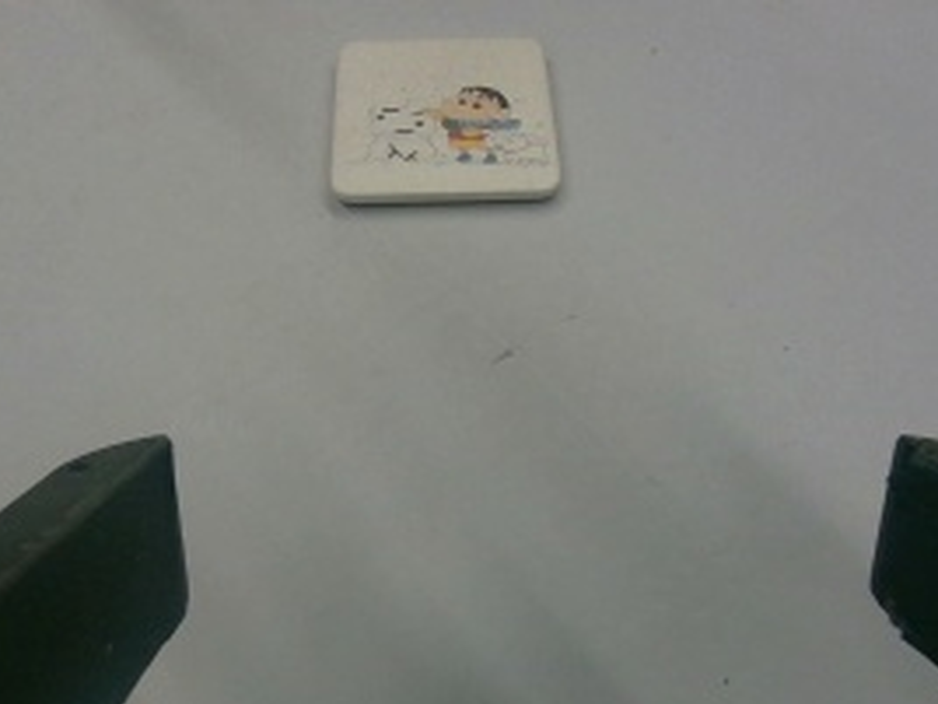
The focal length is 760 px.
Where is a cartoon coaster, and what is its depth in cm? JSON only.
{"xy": [442, 117], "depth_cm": 19.9}
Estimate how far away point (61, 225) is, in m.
0.190
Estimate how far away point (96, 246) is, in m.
0.187
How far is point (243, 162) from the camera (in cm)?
19.9
